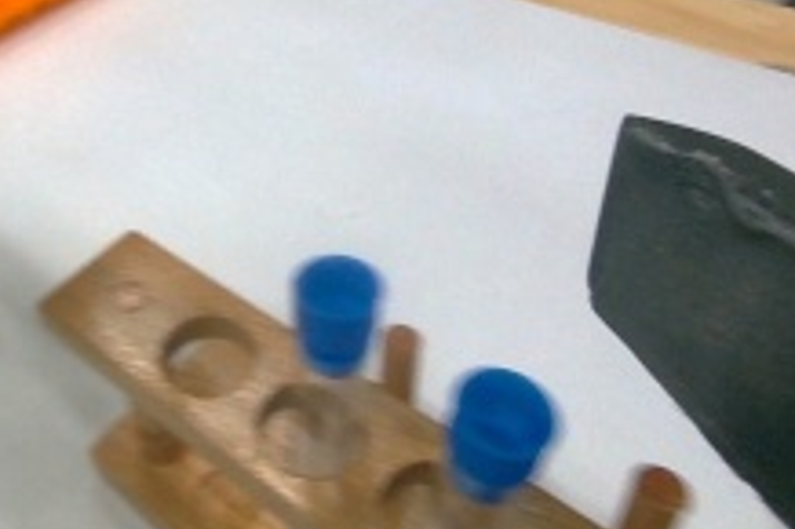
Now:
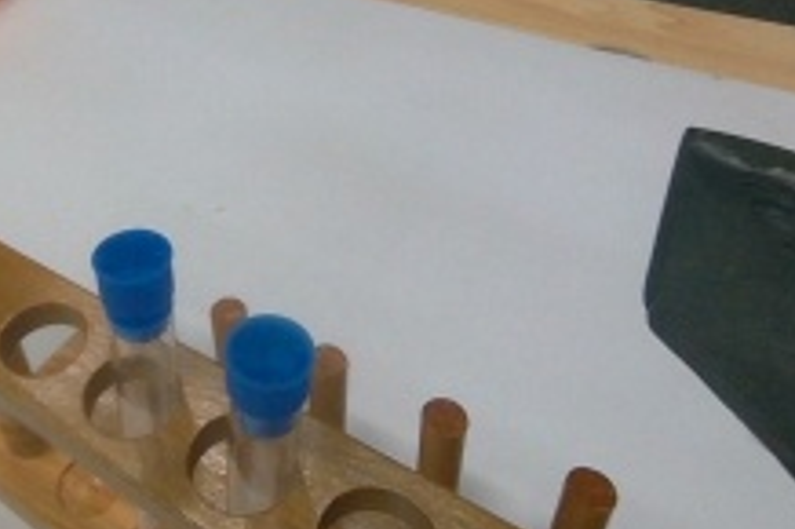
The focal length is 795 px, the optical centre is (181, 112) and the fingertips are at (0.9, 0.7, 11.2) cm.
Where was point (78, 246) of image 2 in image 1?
[216, 248]
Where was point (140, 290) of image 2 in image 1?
[345, 325]
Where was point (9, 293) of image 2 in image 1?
[167, 301]
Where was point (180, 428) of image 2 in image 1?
[364, 470]
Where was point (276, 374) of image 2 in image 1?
[506, 436]
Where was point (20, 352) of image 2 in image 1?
[175, 362]
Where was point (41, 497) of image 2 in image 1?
[175, 509]
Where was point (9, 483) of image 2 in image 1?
[141, 490]
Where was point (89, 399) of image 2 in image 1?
[260, 426]
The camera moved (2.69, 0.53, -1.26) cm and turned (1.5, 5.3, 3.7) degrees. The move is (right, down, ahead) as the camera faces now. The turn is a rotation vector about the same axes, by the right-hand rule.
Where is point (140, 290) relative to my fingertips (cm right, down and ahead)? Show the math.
Same point in image 1: (345, 325)
Lens distortion: small
With the camera's turn undone = (345, 325) rotated by (-1.5, -5.3, -3.7) degrees = (284, 335)
Shift in x = 284 - 140 = 144 px
Pixels from centre = 284 - 181 = 103 px
Depth = (focal length * move right - pixels from centre * move ahead) / shift = (795 * 2.69 - 103 * (-1.26)) / 144 = (2138.55 - (-129.78)) / 144 = 2268.33 / 144 = 15.8 cm
Right of the camera = (x - centre x) * depth / focal length = (140 - 181) * 15.8 / 795 = -0.8 cm
Down from the camera = (y - centre y) * depth / focal length = (290 - 112) * 15.8 / 795 = 3.5 cm
From the fingertips = (right, down, depth) - fingertips = (-0.8, 3.5, 15.8) - (0.9, 0.7, 11.2) = (-1.7, 2.8, 4.6) cm
Between the fingers? no
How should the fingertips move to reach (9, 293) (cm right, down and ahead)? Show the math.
Same point in image 1: (167, 301)
Lens distortion: small
With the camera's turn undone = (167, 301) rotated by (-1.5, -5.3, -3.7) degrees = (106, 327)
Shift in x = 106 - 9 = 97 px
Pixels from centre = 106 - 181 = -75 px
Depth = (focal length * move right - pixels from centre * move ahead) / shift = (795 * 2.69 - (-75) * (-1.26)) / 97 = (2138.55 - 94.5) / 97 = 2044.05 / 97 = 21.1 cm
Right of the camera = (x - centre x) * depth / focal length = (9 - 181) * 21.1 / 795 = -4.6 cm
Down from the camera = (y - centre y) * depth / focal length = (293 - 112) * 21.1 / 795 = 4.8 cm
From the fingertips = (right, down, depth) - fingertips = (-4.6, 4.8, 21.1) - (0.9, 0.7, 11.2) = (-5.5, 4.1, 9.9) cm
Between the fingers? no
